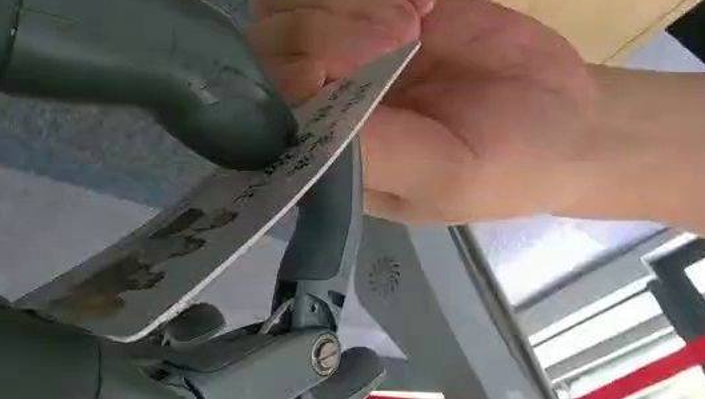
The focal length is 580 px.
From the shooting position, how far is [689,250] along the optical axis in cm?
341.6

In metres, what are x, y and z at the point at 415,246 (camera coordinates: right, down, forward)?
(0.141, 0.109, 1.362)

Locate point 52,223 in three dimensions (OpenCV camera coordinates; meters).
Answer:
(-0.924, 0.073, 1.682)

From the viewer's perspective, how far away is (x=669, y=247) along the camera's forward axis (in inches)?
133.96

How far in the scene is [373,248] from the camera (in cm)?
143.4

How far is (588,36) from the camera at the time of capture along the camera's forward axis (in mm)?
526

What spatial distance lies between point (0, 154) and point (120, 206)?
0.40m

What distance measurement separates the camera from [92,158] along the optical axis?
1.53m

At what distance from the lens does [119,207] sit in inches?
68.22

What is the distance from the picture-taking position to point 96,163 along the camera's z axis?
154.5 centimetres

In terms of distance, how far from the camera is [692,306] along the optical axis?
10.855 feet

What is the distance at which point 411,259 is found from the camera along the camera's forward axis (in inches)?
52.85

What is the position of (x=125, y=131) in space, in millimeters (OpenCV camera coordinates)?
(-609, -183, 1494)
